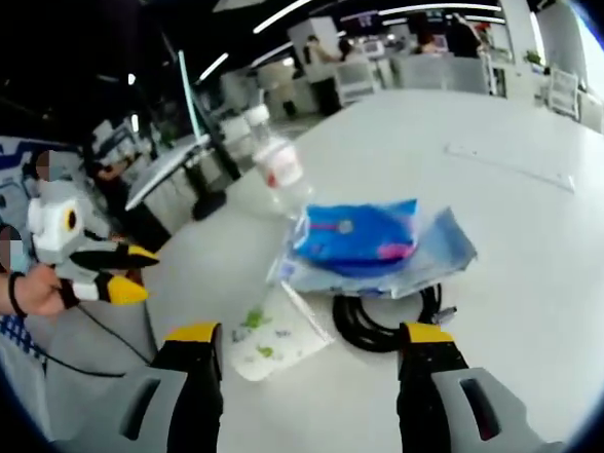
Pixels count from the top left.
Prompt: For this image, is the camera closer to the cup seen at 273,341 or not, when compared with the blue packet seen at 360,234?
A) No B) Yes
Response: B)

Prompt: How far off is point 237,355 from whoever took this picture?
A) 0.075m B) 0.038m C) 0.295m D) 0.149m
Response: D)

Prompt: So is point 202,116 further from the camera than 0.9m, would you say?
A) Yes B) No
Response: B)

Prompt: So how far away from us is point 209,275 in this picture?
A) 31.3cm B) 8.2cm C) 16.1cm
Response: A)

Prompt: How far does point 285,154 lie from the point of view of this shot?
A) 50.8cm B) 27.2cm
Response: B)

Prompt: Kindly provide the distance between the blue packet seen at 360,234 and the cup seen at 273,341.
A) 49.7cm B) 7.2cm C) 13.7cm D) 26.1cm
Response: C)

